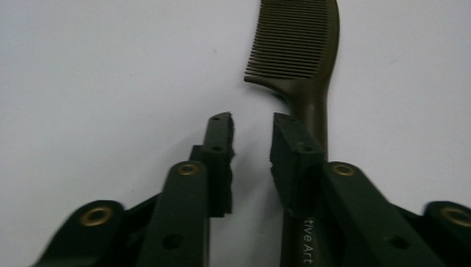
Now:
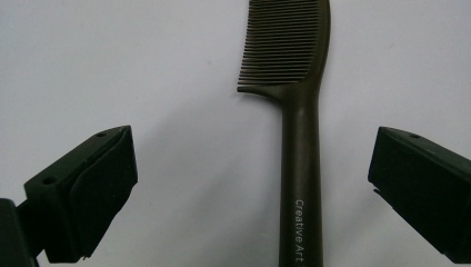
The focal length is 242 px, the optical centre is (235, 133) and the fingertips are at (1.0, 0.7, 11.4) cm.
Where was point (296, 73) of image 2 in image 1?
[304, 71]
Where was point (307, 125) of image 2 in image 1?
[317, 119]
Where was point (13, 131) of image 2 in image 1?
out of view
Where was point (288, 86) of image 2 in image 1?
[297, 81]
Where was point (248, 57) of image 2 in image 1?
[257, 50]
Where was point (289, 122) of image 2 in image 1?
[298, 115]
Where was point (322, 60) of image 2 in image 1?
[332, 62]
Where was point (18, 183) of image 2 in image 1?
out of view
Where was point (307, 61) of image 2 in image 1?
[316, 61]
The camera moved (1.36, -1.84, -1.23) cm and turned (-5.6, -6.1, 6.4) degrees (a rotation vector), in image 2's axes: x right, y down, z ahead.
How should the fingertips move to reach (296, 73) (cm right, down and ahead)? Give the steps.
Match in image 1: (304, 71)
Lens distortion: small
With the camera's turn undone = (304, 71) rotated by (5.6, 6.1, -6.4) degrees = (326, 33)
Parallax in y = 33 - 73 = -40 px
Pixels from centre = 33 - 133 = -100 px
Depth = (focal length · move down - pixels from centre · move ahead) / parallax = (242 · (-1.84) - (-100) · (-1.23)) / (-40) = (-445.28 - 123) / (-40) = -568.28 / (-40) = 14.2 cm
Right of the camera = (x - centre x) · depth / focal length = (296 - 235) · 14.2 / 242 = 3.6 cm
Down from the camera = (y - centre y) · depth / focal length = (73 - 133) · 14.2 / 242 = -3.5 cm
Offset = (right, down, depth) - fingertips = (3.6, -3.5, 14.2) - (1.0, 0.7, 11.4) = (2.6, -4.2, 2.8) cm
Between the fingers? no
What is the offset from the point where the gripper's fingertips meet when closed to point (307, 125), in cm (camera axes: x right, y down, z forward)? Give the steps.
Match in image 1: (317, 119)
Lens distortion: small
With the camera's turn undone = (317, 119) rotated by (5.6, 6.1, -6.4) degrees = (345, 83)
Parallax in y = 83 - 125 = -42 px
Pixels from centre = 83 - 133 = -50 px
Depth = (focal length · move down - pixels from centre · move ahead) / parallax = (242 · (-1.84) - (-50) · (-1.23)) / (-42) = (-445.28 - 61.5) / (-42) = -506.78 / (-42) = 12.1 cm
Right of the camera = (x - centre x) · depth / focal length = (307 - 235) · 12.1 / 242 = 3.6 cm
Down from the camera = (y - centre y) · depth / focal length = (125 - 133) · 12.1 / 242 = -0.4 cm
Offset = (right, down, depth) - fingertips = (3.6, -0.4, 12.1) - (1.0, 0.7, 11.4) = (2.6, -1.1, 0.7) cm
Between the fingers? maybe
